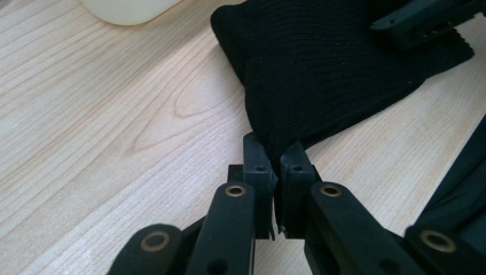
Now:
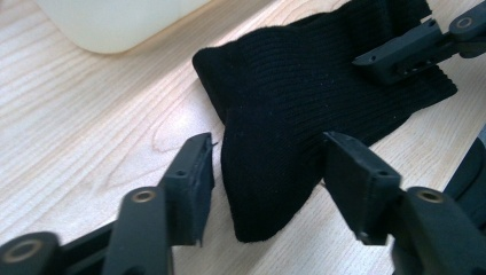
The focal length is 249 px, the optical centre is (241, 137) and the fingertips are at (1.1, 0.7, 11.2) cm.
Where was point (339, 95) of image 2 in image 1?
[356, 58]
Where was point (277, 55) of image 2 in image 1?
[296, 12]
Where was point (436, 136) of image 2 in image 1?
[452, 100]
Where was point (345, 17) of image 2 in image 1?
out of view
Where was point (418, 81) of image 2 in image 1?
[436, 46]
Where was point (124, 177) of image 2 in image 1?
[149, 140]
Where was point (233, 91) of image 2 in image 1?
[252, 43]
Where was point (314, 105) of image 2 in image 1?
[332, 61]
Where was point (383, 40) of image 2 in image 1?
[402, 2]
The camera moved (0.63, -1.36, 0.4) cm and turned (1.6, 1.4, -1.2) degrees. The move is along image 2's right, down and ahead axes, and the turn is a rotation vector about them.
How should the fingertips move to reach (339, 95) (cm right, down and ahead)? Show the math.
Match in image 1: (356, 58)
Lens distortion: small
Corrected for the turn = (356, 58) rotated by (-1.6, -1.4, 1.2) degrees = (349, 69)
Shift in y = 69 - 95 = -26 px
Pixels from centre = 69 - 137 = -68 px
Depth = (focal length · move down - pixels from centre · move ahead) / shift = (249 · (-1.36) - (-68) · 0.4) / (-26) = (-338.64 - (-27.2)) / (-26) = -311.44 / (-26) = 12.0 cm
Right of the camera = (x - centre x) · depth / focal length = (339 - 241) · 12.0 / 249 = 4.7 cm
Down from the camera = (y - centre y) · depth / focal length = (95 - 137) · 12.0 / 249 = -2.0 cm
Offset = (right, down, depth) - fingertips = (4.7, -2.0, 12.0) - (1.1, 0.7, 11.2) = (3.6, -2.7, 0.8) cm
If I closed now, would that point be between the fingertips? no
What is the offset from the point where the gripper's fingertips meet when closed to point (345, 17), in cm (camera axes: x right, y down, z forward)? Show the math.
Match in image 1: out of view, so can't triangulate
Depth by eye ≈ 12.8 cm
Right of the camera = (x - centre x) · depth / focal length = (345 - 241) · 12.8 / 249 = 5.3 cm
Down from the camera = (y - centre y) · depth / focal length = (17 - 137) · 12.8 / 249 = -6.2 cm
Offset = (right, down, depth) - fingertips = (5.3, -6.2, 12.8) - (1.1, 0.7, 11.2) = (4.2, -6.9, 1.6) cm
If I closed now, would that point be between the fingertips? no
